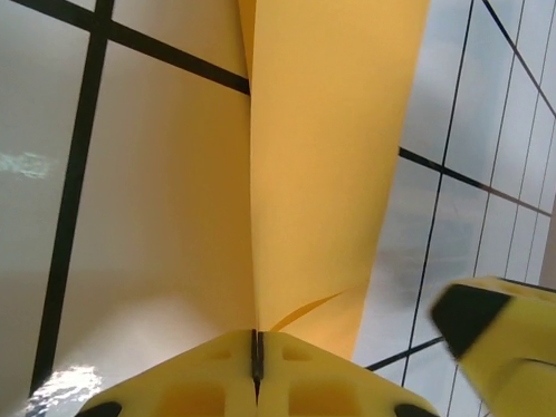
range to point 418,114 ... 20.5 cm
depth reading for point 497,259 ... 36.9 cm
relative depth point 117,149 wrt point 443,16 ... -11.9 cm
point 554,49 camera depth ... 41.8 cm
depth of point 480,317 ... 15.2 cm
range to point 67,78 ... 8.0 cm
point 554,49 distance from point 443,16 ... 27.9 cm
